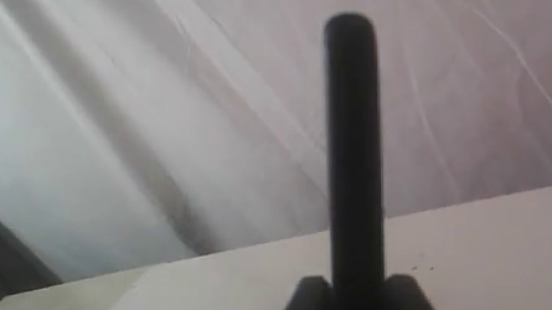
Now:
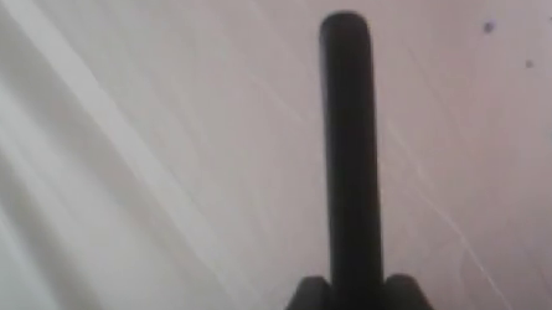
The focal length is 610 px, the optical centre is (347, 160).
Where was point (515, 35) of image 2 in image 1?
out of view
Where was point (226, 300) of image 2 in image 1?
[277, 145]
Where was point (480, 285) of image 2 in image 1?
[538, 107]
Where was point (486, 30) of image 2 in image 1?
out of view
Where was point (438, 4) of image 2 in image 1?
out of view
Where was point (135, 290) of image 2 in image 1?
[190, 142]
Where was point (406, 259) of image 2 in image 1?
[457, 86]
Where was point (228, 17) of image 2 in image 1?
out of view
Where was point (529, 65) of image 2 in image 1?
out of view
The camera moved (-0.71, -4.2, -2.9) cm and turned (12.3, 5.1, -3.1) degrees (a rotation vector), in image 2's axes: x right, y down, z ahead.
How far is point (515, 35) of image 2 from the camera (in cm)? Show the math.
Match in image 1: out of view, so can't triangulate
Depth by eye ≈ 48.5 cm
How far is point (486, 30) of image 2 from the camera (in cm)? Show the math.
Match in image 1: out of view, so can't triangulate
Depth by eye ≈ 49.5 cm
